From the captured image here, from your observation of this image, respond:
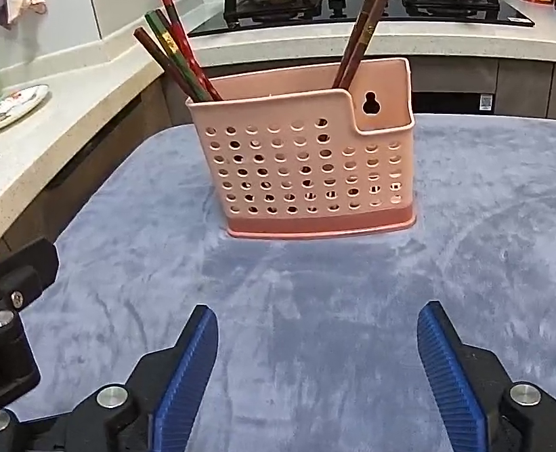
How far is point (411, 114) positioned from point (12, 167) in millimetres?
516

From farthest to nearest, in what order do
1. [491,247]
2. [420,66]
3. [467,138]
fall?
1. [420,66]
2. [467,138]
3. [491,247]

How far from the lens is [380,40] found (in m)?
0.70

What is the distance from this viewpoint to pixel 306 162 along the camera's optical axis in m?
0.35

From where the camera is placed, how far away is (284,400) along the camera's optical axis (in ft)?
0.90

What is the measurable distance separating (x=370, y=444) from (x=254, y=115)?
0.26 metres

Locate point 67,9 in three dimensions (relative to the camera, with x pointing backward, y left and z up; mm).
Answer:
(-766, 486, 475)

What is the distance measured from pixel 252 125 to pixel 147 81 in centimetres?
52.8

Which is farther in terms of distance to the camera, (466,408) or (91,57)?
(91,57)

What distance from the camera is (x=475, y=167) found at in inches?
17.17

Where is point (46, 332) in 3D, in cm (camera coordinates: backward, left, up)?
(-35.7, 22.8, -10.4)

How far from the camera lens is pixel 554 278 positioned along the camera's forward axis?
0.29 meters

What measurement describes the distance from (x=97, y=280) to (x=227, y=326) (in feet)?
0.54

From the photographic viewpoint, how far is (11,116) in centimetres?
65.2

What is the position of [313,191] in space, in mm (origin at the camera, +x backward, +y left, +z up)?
(-366, -31, 30)

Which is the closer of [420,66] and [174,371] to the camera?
[174,371]

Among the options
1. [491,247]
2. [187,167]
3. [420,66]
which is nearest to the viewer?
[491,247]

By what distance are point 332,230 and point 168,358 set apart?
303 millimetres

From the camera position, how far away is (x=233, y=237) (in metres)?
0.42

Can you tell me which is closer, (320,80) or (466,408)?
(466,408)

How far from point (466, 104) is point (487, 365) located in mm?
785

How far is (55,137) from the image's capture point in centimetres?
54.9

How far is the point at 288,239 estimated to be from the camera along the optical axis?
40.1 centimetres
